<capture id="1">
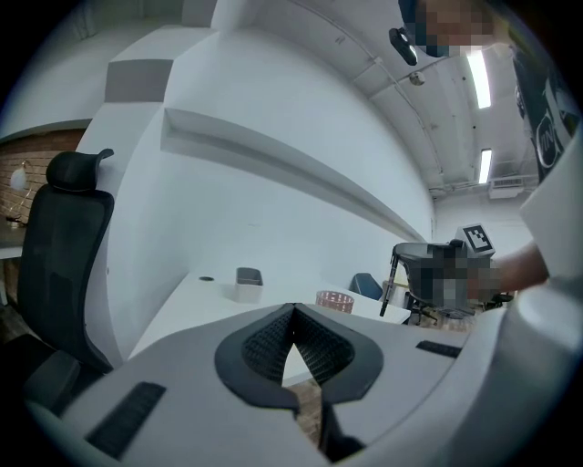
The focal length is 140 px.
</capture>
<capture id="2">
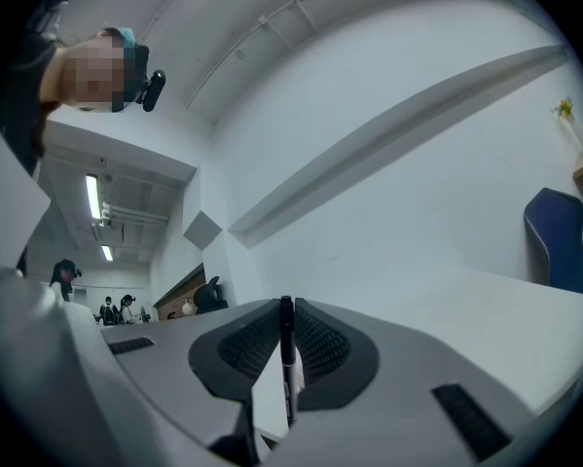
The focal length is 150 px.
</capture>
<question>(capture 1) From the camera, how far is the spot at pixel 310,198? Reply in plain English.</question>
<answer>Roughly 36.9 in.</answer>
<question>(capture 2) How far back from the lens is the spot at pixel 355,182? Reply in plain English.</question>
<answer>Around 27.5 in.</answer>
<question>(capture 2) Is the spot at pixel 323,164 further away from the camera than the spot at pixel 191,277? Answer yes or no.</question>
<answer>no</answer>
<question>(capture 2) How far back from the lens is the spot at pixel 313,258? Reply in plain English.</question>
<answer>The depth is 31.3 in.</answer>
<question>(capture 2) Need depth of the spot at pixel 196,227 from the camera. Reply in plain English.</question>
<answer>It's roughly 40.9 in from the lens.</answer>
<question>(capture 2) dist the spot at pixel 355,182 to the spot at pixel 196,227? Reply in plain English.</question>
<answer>About 45.6 in, straight-line.</answer>
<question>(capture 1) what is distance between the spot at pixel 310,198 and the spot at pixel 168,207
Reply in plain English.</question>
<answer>I get 33.3 in.</answer>
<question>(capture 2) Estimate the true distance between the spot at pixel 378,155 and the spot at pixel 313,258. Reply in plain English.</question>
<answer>It's about 25.5 in.</answer>
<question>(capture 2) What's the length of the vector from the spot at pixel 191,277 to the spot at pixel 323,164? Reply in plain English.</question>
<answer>Roughly 78.2 in in a straight line.</answer>
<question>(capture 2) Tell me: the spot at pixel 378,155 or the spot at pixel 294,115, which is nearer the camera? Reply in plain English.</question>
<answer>The spot at pixel 378,155.</answer>
